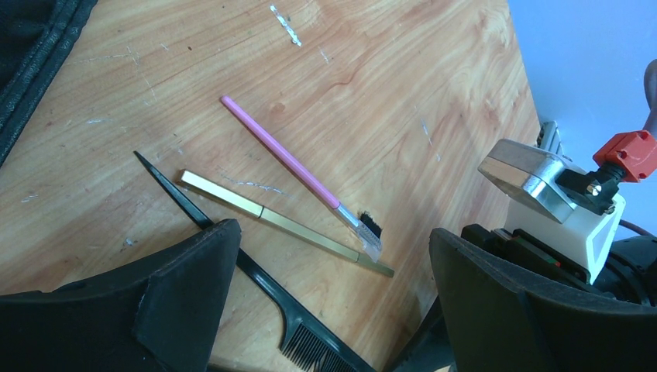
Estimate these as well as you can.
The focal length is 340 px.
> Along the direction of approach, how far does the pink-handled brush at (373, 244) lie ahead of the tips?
About 3.1 centimetres.
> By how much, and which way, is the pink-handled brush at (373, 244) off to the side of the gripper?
2.5 centimetres right.
